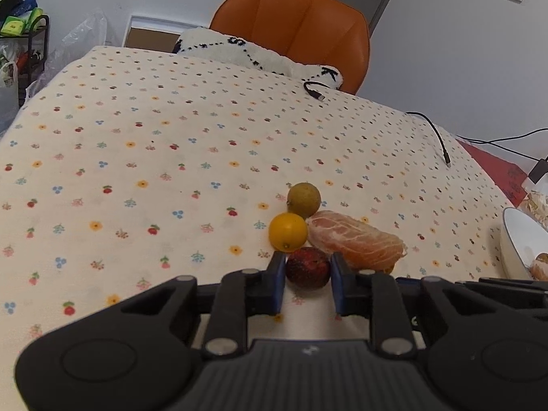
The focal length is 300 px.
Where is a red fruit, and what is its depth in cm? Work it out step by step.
Position in the image: (307, 265)
Opposite edges: (307, 247), (307, 289)
Apparent size = 289 - 247 = 42 px
Real size ~ 2.2 cm
Distance from the camera = focal length * real size / apparent size = 300 * 2.2 / 42 = 15.7 cm
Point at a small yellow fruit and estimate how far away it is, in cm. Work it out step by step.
Position in the image: (287, 228)
Opposite edges: (268, 232), (307, 232)
Apparent size = 307 - 268 = 39 px
Real size ~ 2.4 cm
Distance from the camera = focal length * real size / apparent size = 300 * 2.4 / 39 = 18.5 cm
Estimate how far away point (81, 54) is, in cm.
97.8
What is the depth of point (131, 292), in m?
0.127
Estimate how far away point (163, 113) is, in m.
0.256
